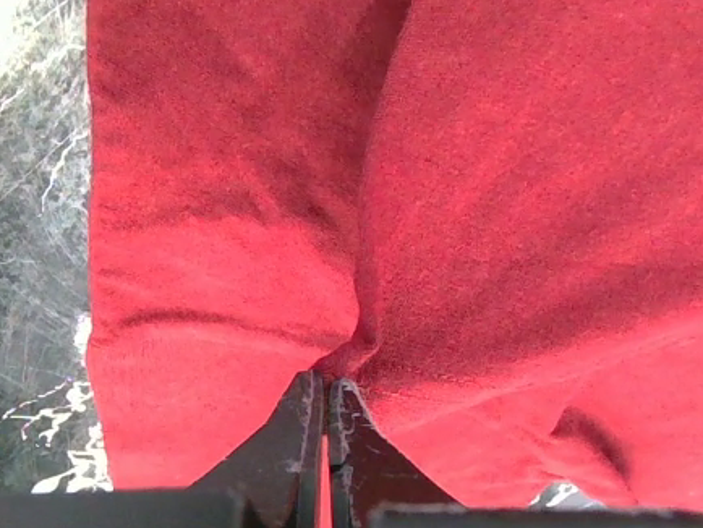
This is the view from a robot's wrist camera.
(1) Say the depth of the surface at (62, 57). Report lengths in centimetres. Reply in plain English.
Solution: The distance between the lens and the surface at (62, 57) is 14.6 centimetres.
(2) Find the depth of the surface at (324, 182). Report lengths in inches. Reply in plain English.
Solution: The distance between the lens and the surface at (324, 182) is 6.7 inches.
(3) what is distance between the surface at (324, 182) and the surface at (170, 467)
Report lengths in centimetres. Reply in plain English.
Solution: The distance of the surface at (324, 182) from the surface at (170, 467) is about 13.2 centimetres.
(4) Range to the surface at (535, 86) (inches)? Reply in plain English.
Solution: The range from the camera to the surface at (535, 86) is 6.1 inches.
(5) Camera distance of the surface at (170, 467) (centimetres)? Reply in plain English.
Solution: The surface at (170, 467) lies at roughly 23.3 centimetres from the camera.
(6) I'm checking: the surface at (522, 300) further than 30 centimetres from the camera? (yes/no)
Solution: No.
